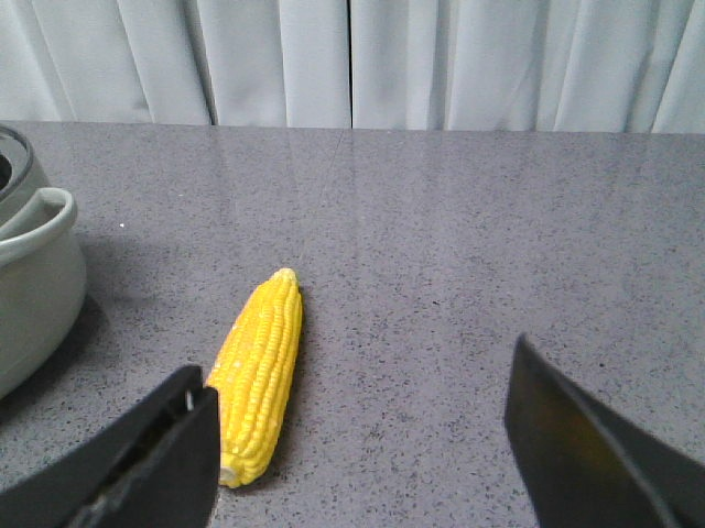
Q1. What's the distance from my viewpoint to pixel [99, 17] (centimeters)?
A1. 69.2 centimeters

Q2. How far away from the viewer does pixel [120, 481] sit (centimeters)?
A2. 7.4 centimeters

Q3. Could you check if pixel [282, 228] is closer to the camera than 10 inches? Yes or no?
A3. No

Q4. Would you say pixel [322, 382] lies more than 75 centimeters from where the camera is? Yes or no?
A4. No

